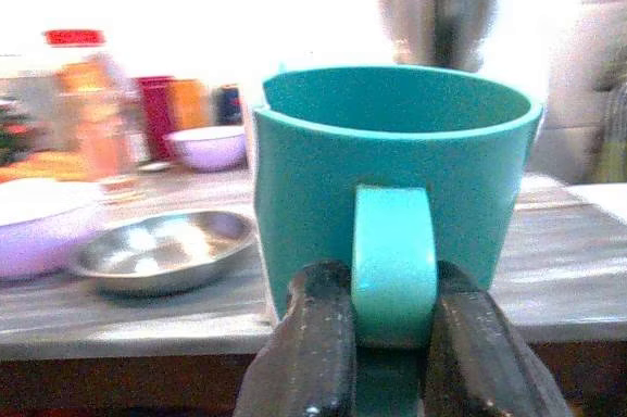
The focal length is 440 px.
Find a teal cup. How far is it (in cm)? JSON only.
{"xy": [390, 165], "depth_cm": 8.7}
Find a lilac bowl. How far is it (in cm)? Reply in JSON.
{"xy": [207, 149], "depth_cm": 74.0}
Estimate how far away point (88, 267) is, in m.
0.376
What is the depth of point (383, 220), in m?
0.081
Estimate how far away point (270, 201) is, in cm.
11.1
